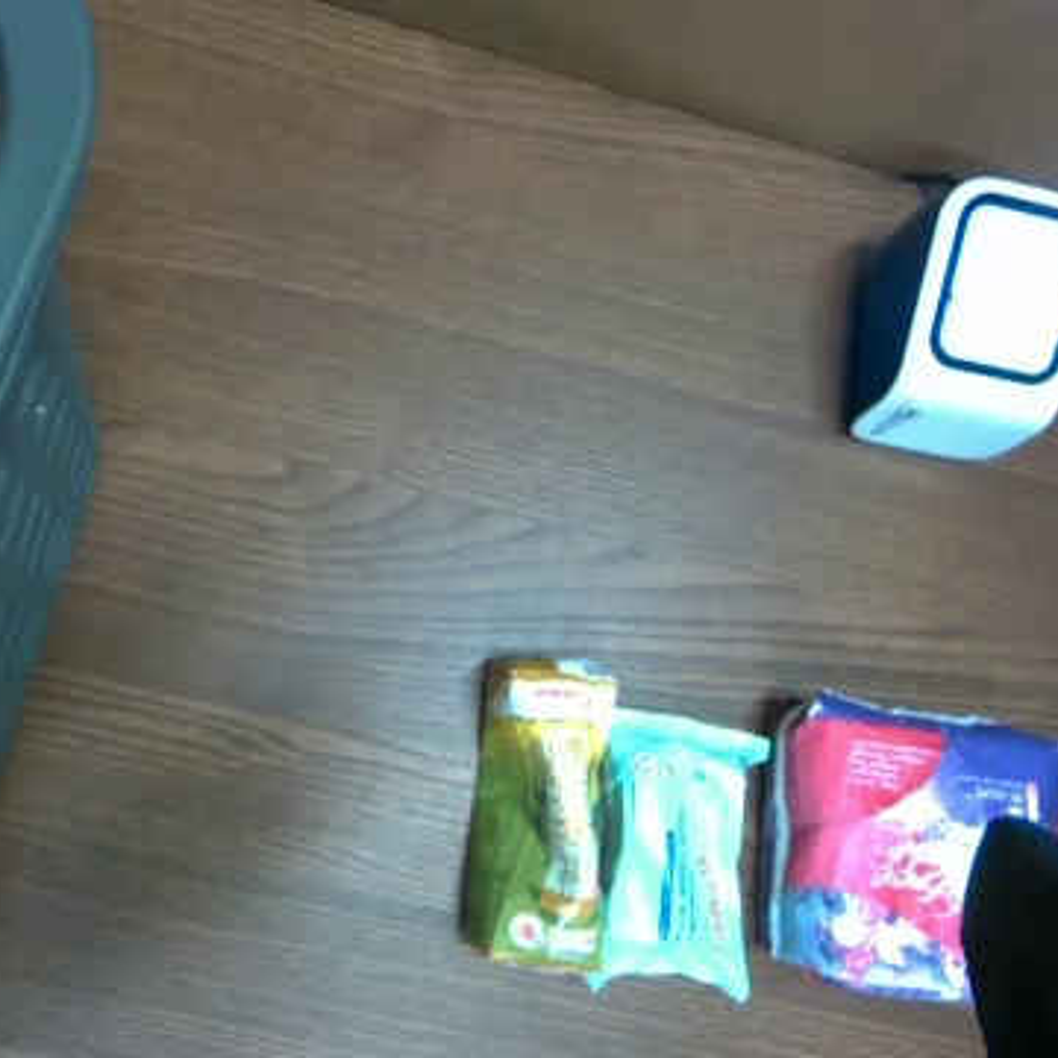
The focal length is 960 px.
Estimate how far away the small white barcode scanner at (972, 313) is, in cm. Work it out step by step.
Actual size ~ 13.6 cm
Endpoints: (943, 454), (1001, 181)
Size in pixels = sqrt((1001 - 943)**2 + (454 - 181)**2) = 279 px
Depth = focal length * actual size / size in pixels = 960 * 13.6 / 279 = 46.8 cm
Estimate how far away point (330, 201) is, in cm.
49.9
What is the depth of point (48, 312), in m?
0.28
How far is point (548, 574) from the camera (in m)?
0.48
